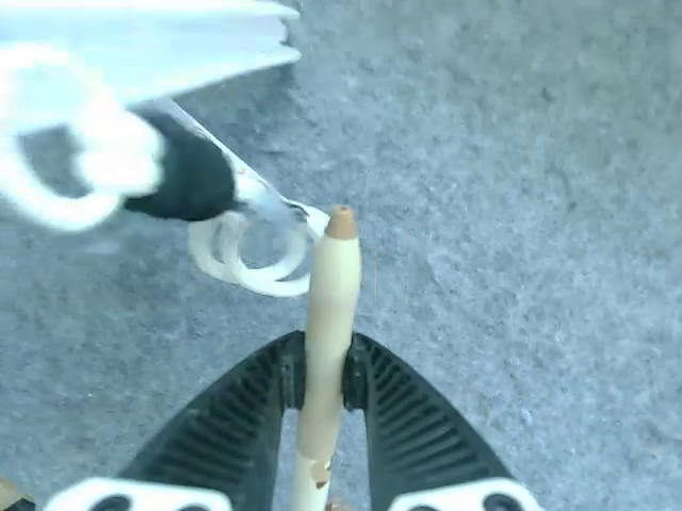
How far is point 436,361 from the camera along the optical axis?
0.768ft

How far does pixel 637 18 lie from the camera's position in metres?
0.23

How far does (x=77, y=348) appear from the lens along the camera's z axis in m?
0.24

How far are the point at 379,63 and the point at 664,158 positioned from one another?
0.14 metres

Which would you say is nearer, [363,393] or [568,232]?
[363,393]

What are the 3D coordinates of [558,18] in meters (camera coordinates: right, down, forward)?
(0.096, -0.112, 0.227)

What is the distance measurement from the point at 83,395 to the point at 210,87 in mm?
164

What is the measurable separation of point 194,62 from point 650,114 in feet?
0.71

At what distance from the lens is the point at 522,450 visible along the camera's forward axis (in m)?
0.23

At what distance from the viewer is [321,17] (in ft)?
0.75

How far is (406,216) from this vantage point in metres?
0.23

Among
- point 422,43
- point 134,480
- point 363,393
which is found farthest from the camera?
point 422,43

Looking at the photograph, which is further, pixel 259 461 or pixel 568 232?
pixel 568 232

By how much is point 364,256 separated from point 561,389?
115mm

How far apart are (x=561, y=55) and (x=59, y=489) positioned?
1.065ft

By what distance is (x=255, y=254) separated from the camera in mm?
234

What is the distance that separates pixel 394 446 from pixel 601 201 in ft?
0.62

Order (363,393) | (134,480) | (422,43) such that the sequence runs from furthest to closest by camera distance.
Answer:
1. (422,43)
2. (363,393)
3. (134,480)

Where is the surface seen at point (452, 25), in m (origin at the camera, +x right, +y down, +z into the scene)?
(0.046, -0.109, 0.228)

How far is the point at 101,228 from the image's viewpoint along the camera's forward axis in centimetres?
23.6

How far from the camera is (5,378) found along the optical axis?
0.24m

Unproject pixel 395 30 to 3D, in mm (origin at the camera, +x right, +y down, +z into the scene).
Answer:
(20, -107, 228)

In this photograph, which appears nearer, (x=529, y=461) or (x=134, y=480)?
(x=134, y=480)
